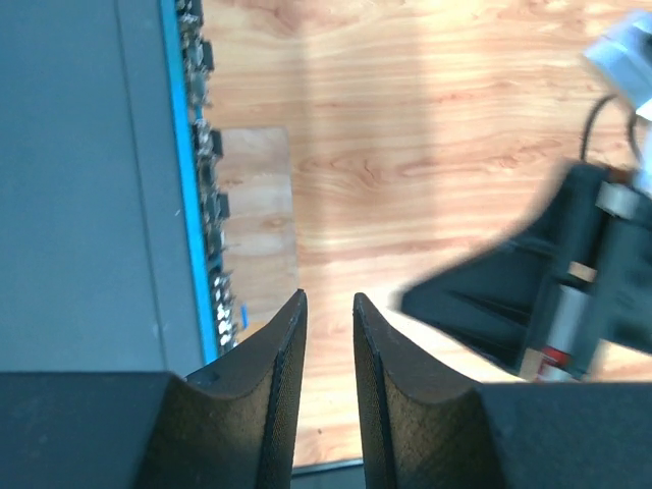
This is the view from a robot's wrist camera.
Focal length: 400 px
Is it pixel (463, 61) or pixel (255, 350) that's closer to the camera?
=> Pixel (255, 350) is closer.
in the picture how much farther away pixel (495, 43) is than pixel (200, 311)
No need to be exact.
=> The gap is 314mm.
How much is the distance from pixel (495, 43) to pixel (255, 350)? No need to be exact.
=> I'd say 517mm.
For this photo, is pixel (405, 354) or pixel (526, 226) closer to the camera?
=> Pixel (405, 354) is in front.
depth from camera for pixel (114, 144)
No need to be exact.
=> The camera is 153mm from pixel (114, 144).
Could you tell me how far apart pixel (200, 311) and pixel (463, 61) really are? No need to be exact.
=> About 452mm.
